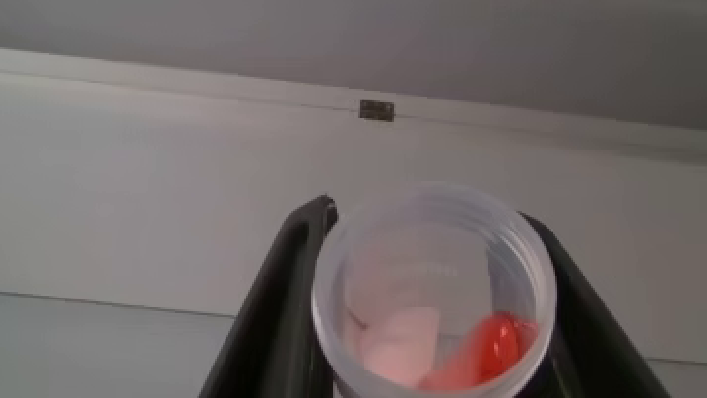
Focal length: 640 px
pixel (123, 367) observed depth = 103.3 centimeters
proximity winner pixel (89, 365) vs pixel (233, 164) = pixel (233, 164)
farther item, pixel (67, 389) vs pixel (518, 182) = pixel (67, 389)
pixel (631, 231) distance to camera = 90.1 centimeters
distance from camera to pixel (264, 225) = 92.6 centimeters
